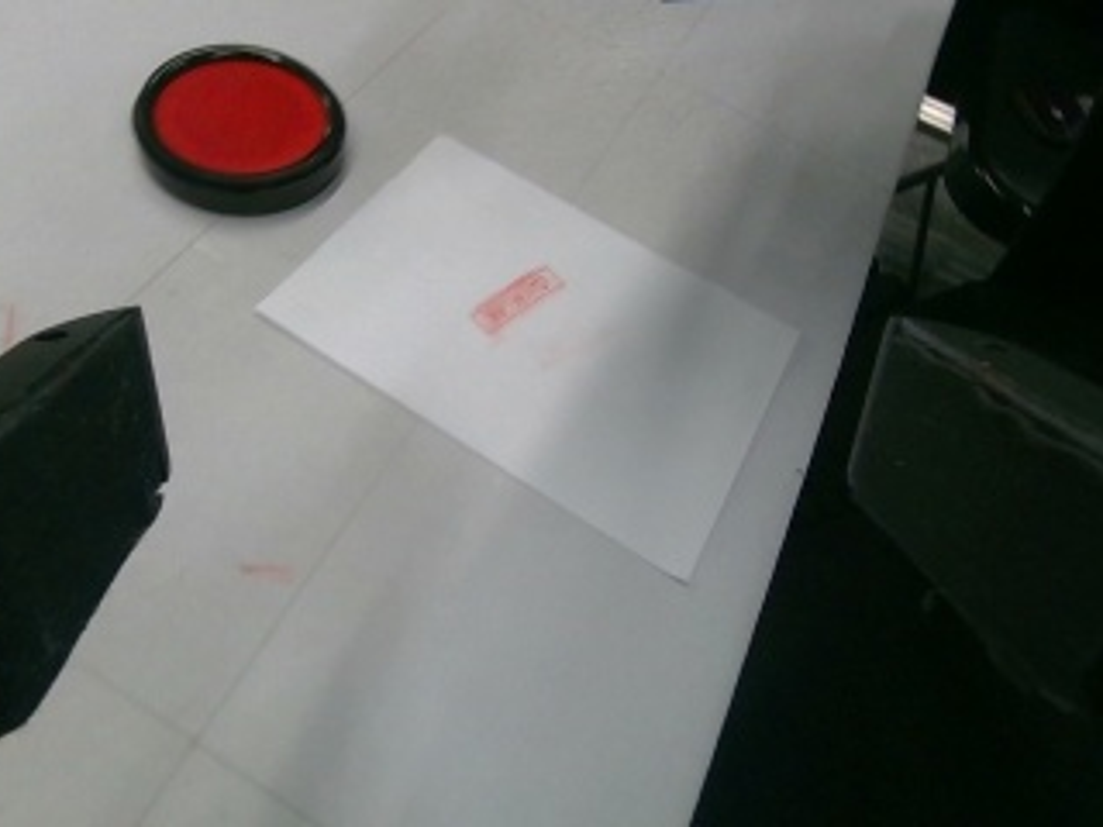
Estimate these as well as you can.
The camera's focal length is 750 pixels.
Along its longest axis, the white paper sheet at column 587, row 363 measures 14.6 centimetres.
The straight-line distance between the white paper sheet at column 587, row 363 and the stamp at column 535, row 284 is 3.3 centimetres.
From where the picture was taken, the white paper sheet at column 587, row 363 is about 23.7 centimetres away.
